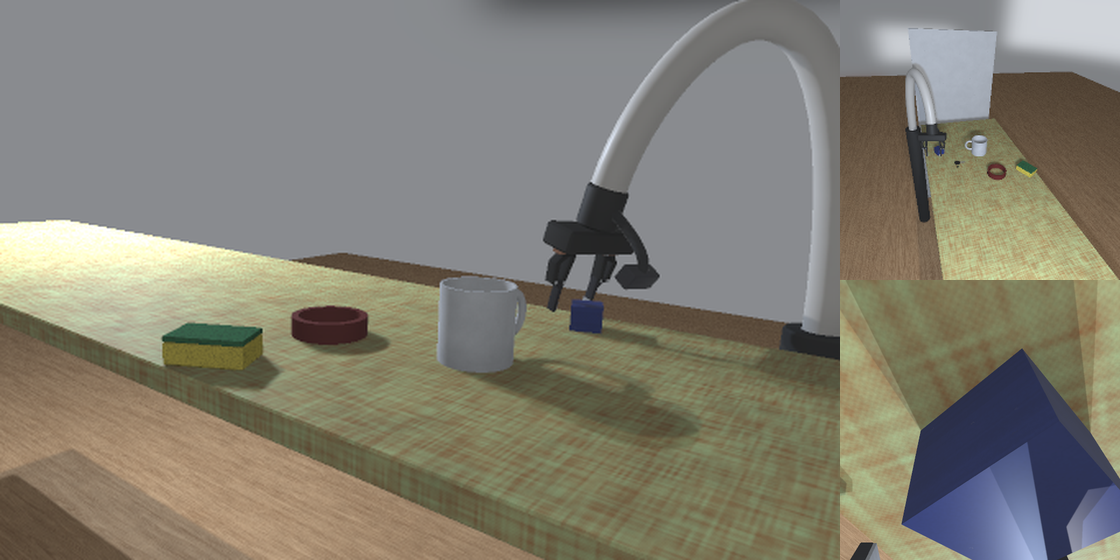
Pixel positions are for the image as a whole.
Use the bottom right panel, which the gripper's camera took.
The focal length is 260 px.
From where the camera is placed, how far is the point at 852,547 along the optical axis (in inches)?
66.15

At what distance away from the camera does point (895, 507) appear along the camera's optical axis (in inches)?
4.20

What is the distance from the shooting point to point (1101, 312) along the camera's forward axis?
0.066 metres

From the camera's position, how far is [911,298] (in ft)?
0.204

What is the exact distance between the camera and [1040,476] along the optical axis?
5.1 cm

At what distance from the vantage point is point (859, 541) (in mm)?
1647

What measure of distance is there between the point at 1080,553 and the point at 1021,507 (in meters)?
0.105

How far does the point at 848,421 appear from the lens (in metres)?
0.082

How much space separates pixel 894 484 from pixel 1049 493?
2.55 inches

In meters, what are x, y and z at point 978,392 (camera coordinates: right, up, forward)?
(-0.001, 0.008, 0.073)

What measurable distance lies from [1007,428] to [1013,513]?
20 mm

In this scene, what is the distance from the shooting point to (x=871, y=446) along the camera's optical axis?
3.45 inches

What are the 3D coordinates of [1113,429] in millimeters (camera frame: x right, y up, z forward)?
(46, -3, 89)
